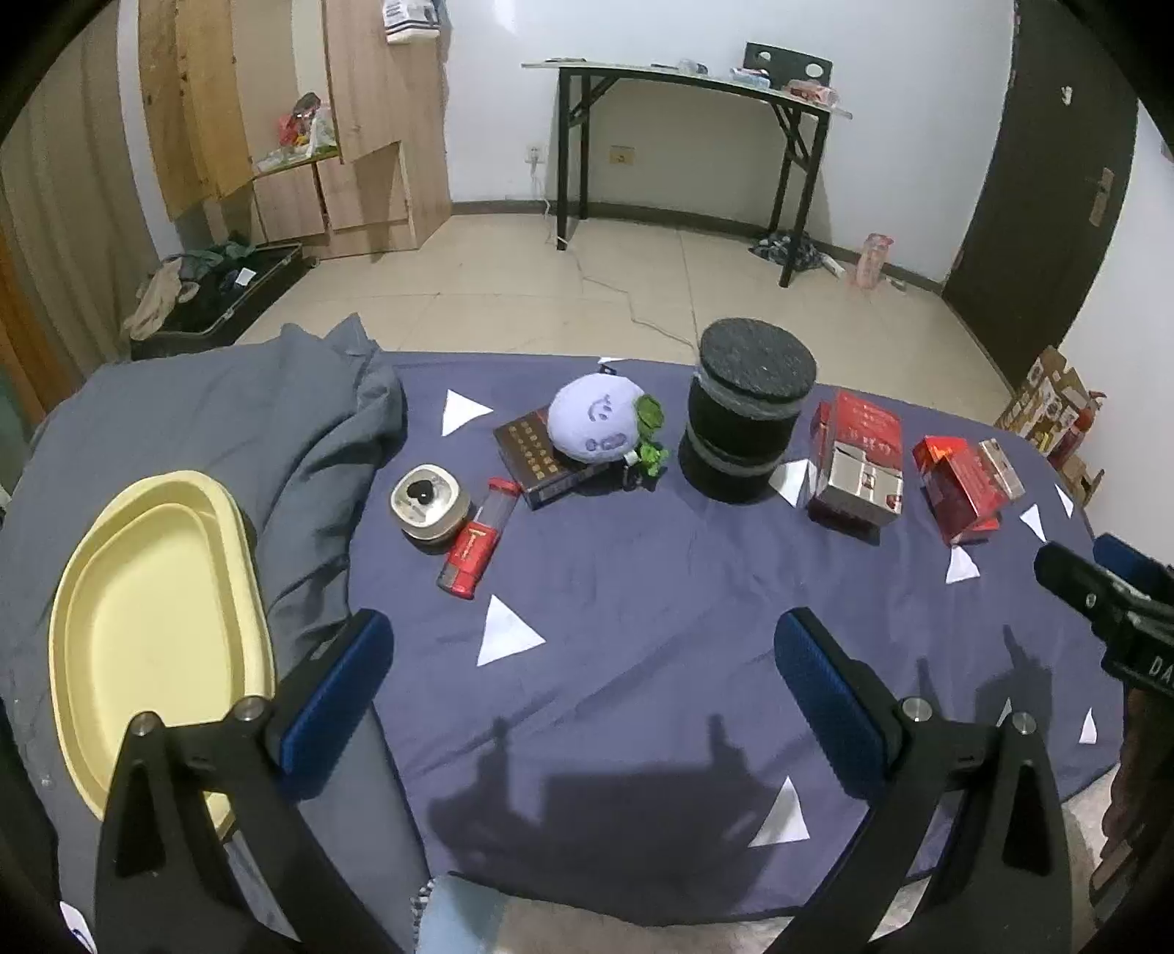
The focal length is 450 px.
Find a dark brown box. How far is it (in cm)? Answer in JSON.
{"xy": [544, 459], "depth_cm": 27.3}
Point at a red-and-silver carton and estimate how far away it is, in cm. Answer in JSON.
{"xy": [859, 459], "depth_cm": 25.0}
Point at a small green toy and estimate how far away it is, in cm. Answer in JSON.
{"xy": [650, 448], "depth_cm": 26.8}
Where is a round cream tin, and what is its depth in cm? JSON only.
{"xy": [430, 505], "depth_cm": 24.8}
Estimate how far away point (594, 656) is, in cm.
22.9
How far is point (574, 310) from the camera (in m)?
1.230
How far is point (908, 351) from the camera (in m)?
1.261
